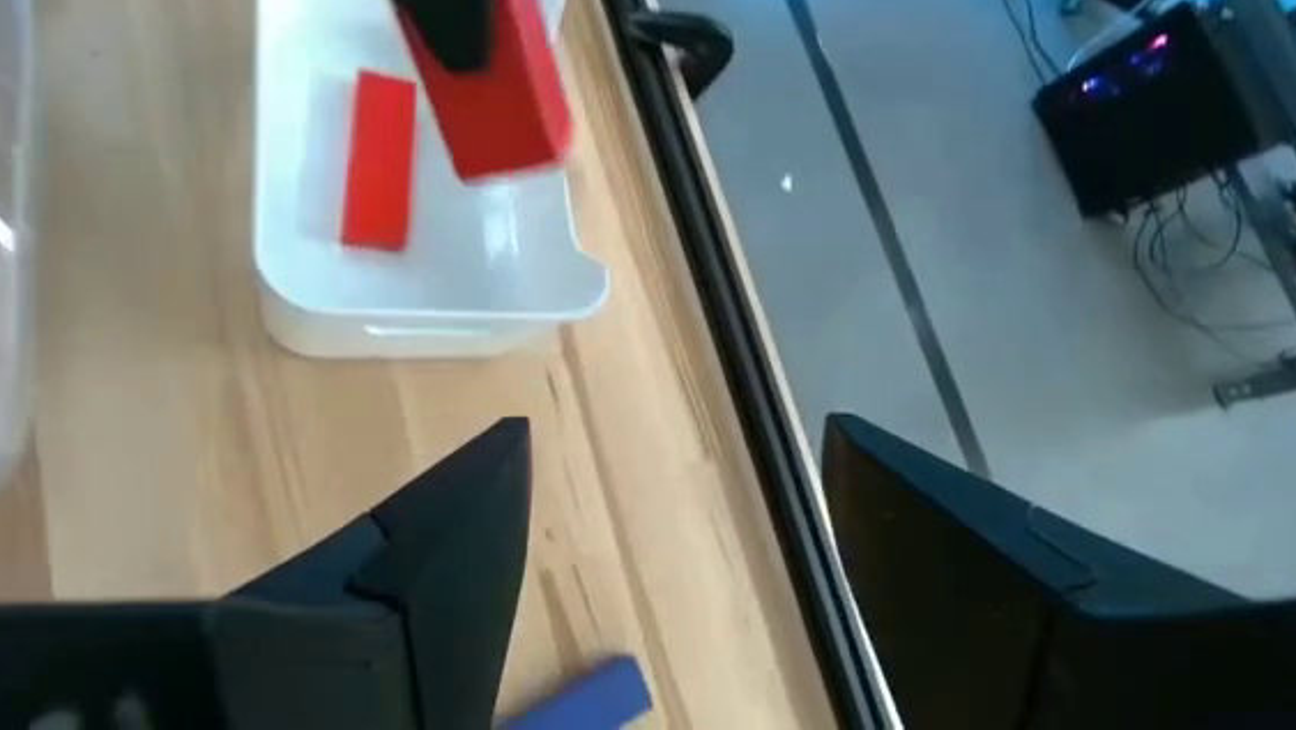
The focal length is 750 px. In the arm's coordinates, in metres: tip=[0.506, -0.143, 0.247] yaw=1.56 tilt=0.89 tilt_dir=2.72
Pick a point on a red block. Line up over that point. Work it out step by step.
Red block: at (383, 118)
Spot straight below the gripper: (379, 582)
Gap right in the picture ≈ -0.031 m
Gap up in the picture ≈ 0.214 m
Picture right, in the arm's axes = (cos(yaw), sin(yaw)) = (cos(1.56), sin(1.56)) = (0.011, 1.000)
Picture up, in the arm's axes = (-sin(yaw), cos(yaw)) = (-1.000, 0.011)
Move = gap right × picture right + gap up × picture up = -0.031 × (0.011, 1.000) + 0.214 × (-1.000, 0.011) = (-0.214, -0.029) m
New position = tip + move = (0.506, -0.143) + (-0.214, -0.029) = (0.292, -0.172) m
Distance to move = √((-0.214)² + (-0.029)²) = 0.216 m
Already lined up (within 0.02 m)? 0.216 ≥ 0.02, so no
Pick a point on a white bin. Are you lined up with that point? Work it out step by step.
White bin: at (491, 279)
Spot straight below the gripper: (379, 582)
Gap right in the picture ≈ 0.036 m
Gap up in the picture ≈ 0.149 m
Picture right, in the arm's axes = (cos(yaw), sin(yaw)) = (cos(1.56), sin(1.56)) = (0.011, 1.000)
Picture up, in the arm's axes = (-sin(yaw), cos(yaw)) = (-1.000, 0.011)
Move = gap right × picture right + gap up × picture up = 0.036 × (0.011, 1.000) + 0.149 × (-1.000, 0.011) = (-0.149, 0.038) m
New position = tip + move = (0.506, -0.143) + (-0.149, 0.038) = (0.357, -0.105) m
Distance to move = √((-0.149)² + 0.038²) = 0.154 m
Lined up (within 0.02 m)? 0.154 ≥ 0.02, so no
